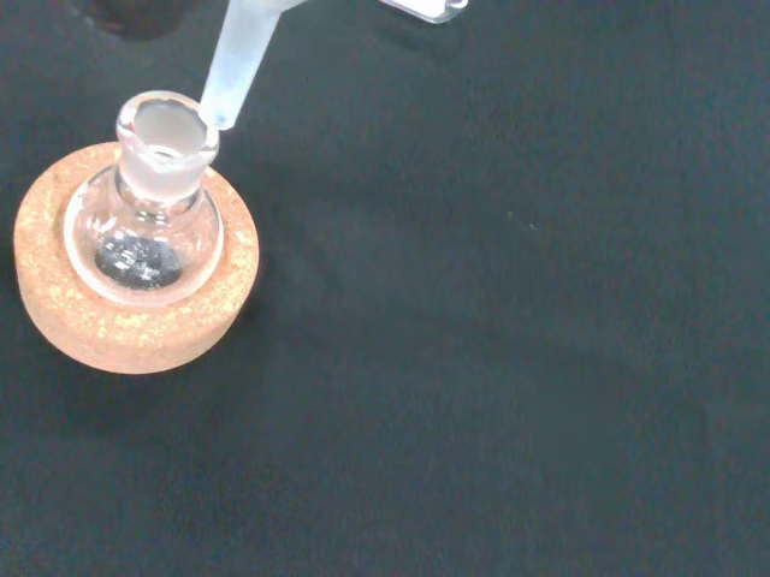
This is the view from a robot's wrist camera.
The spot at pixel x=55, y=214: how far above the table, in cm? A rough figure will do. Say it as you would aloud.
Three centimetres.

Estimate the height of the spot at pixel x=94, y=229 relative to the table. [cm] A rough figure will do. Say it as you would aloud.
Four centimetres.

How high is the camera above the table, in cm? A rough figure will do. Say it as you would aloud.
Twenty-seven centimetres.

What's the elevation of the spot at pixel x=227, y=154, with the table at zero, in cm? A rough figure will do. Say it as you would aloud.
Zero centimetres.

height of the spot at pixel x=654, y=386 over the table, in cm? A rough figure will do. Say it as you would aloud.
Zero centimetres.

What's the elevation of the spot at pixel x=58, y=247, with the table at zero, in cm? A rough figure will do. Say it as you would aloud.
Three centimetres.

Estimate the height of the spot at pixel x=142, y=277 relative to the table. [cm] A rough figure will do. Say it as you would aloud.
Three centimetres.

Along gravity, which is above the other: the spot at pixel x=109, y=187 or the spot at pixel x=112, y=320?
The spot at pixel x=109, y=187.

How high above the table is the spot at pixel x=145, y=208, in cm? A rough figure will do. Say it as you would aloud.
Six centimetres.

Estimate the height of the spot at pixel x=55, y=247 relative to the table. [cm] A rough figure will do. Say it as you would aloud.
Three centimetres.

